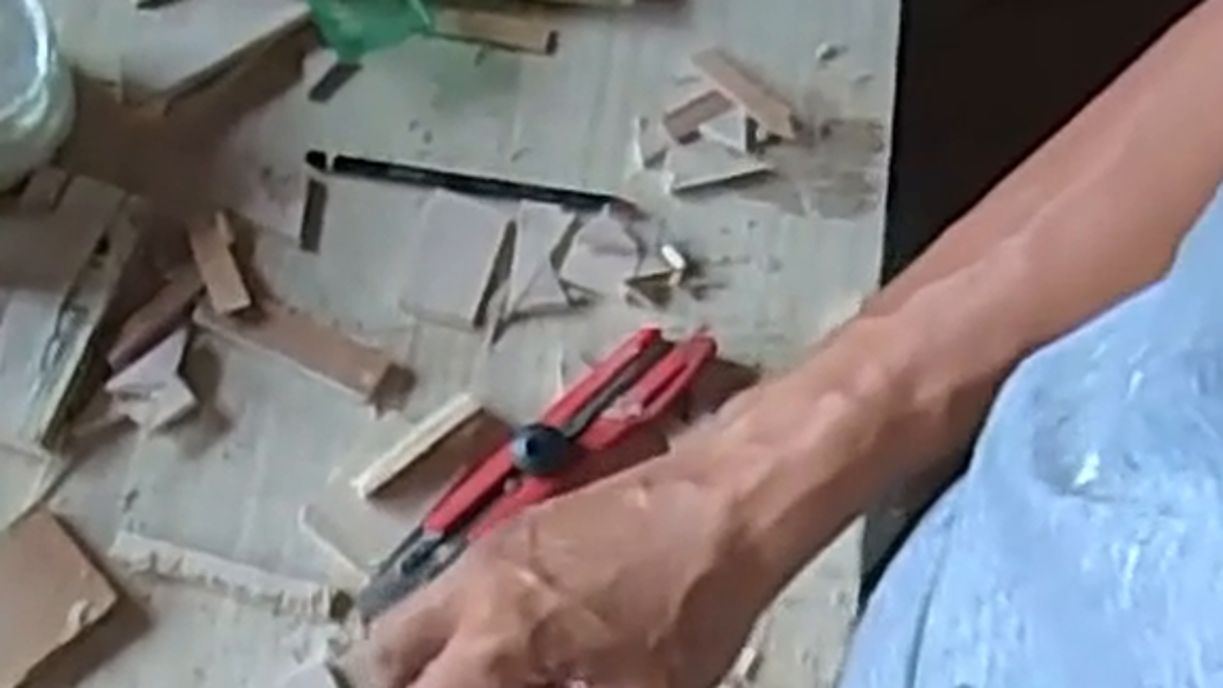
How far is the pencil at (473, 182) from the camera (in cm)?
68.1
